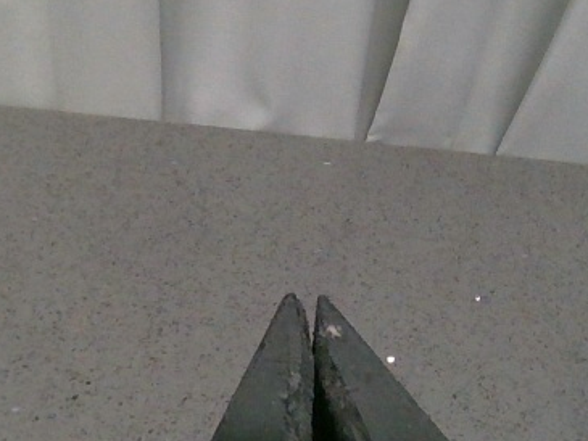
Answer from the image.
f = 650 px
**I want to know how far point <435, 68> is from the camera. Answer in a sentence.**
Point <435, 68> has a depth from the camera of 576 millimetres.

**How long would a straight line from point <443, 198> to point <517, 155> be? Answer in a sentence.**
distance from point <443, 198> to point <517, 155> is roughly 116 millimetres

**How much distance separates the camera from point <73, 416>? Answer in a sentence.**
The distance between the lens and point <73, 416> is 360 millimetres.

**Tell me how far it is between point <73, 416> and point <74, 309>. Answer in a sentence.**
The vector from point <73, 416> to point <74, 309> has a length of 81 millimetres.

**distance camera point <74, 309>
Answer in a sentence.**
The distance between the lens and point <74, 309> is 419 millimetres.

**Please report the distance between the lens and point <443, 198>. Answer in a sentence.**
Point <443, 198> appears at a camera distance of 567 millimetres.

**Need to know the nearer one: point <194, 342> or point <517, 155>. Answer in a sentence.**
From the camera's viewpoint, the closer of point <194, 342> and point <517, 155> is point <194, 342>.

